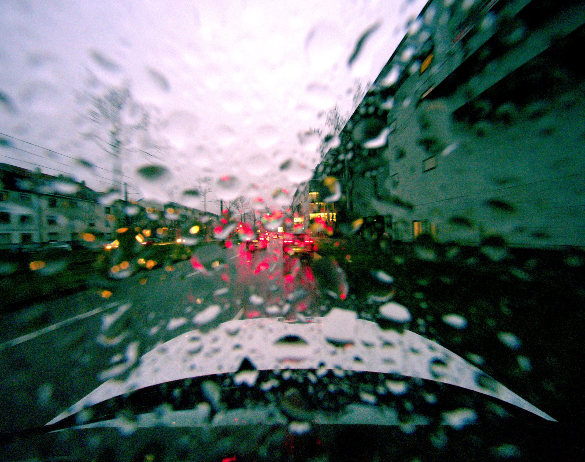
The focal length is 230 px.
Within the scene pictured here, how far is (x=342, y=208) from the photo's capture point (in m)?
71.6

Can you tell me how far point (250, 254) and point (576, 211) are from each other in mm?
19944

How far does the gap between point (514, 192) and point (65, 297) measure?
19.9 meters

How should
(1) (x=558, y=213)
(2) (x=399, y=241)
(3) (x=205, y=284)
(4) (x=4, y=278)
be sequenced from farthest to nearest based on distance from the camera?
(2) (x=399, y=241) > (1) (x=558, y=213) > (4) (x=4, y=278) > (3) (x=205, y=284)

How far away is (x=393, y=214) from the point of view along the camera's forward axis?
2596 cm

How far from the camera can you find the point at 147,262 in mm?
11864

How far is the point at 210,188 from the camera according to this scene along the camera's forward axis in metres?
24.0

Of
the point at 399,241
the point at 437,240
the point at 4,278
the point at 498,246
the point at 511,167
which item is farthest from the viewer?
the point at 399,241

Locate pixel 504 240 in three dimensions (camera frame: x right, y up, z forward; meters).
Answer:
(12.48, -0.57, 13.39)

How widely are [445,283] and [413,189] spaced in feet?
62.9

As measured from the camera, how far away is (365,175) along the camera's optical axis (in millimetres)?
8858

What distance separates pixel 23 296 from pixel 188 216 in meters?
45.9

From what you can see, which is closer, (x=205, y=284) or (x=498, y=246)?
(x=205, y=284)

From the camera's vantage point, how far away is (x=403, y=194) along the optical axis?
2359 cm

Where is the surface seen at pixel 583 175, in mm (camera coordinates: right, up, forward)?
(12654, 2365, 9868)

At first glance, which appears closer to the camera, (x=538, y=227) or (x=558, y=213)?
(x=558, y=213)

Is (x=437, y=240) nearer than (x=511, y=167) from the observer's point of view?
No

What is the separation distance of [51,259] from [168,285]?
16259 mm

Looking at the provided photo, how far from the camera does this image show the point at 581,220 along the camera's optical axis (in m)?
10.0

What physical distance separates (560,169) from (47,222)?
61.5 meters

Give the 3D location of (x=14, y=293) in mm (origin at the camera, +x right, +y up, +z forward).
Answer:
(-6856, -1526, 5598)

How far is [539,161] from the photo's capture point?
11495 mm

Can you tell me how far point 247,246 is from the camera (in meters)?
21.0
